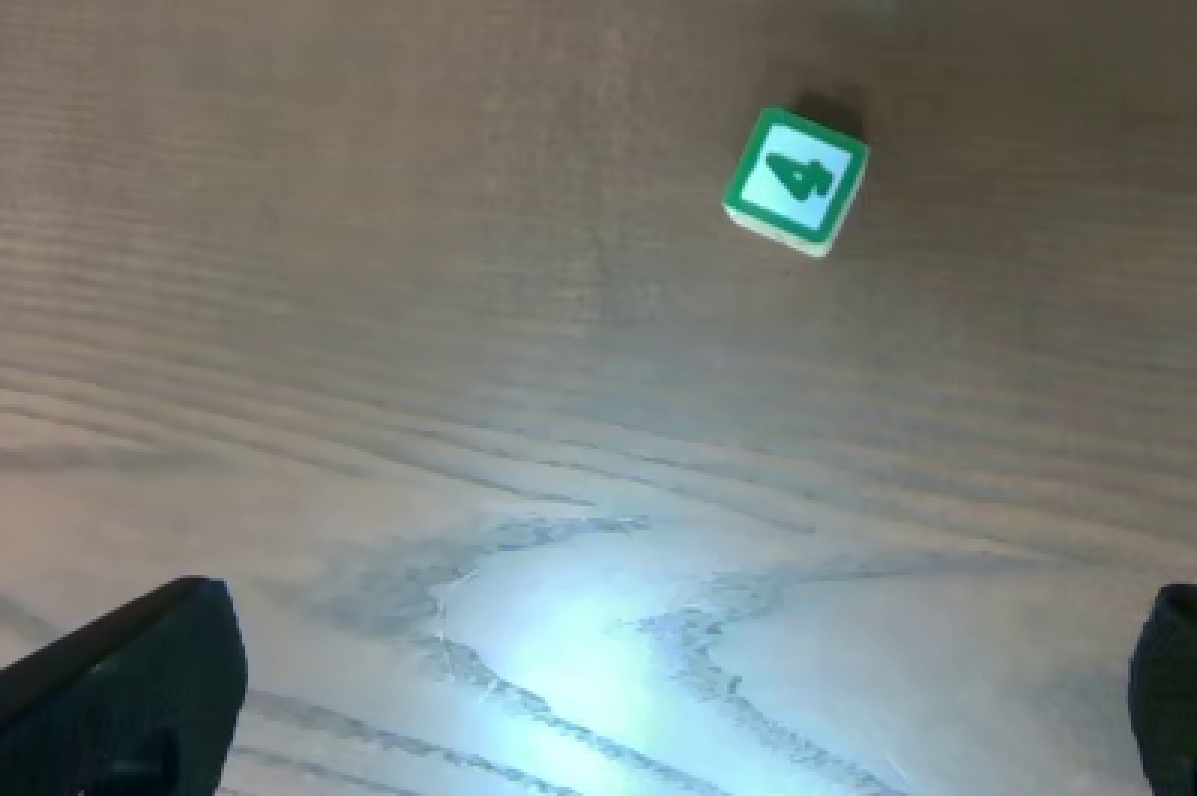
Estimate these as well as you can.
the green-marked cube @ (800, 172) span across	3.0 centimetres
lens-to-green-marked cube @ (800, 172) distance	25.3 centimetres
